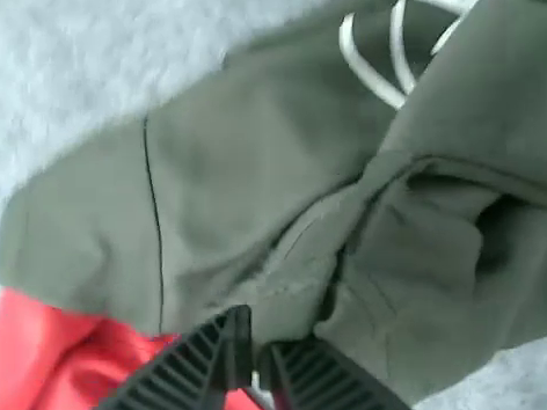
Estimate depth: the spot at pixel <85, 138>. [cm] 25.8 centimeters
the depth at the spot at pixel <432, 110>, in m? 0.147 meters
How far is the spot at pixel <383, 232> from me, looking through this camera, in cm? 13.7 centimeters
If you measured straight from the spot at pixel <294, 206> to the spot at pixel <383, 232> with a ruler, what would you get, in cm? 7.9 centimeters
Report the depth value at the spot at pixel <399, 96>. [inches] 8.1 inches
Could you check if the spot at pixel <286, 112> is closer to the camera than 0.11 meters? no
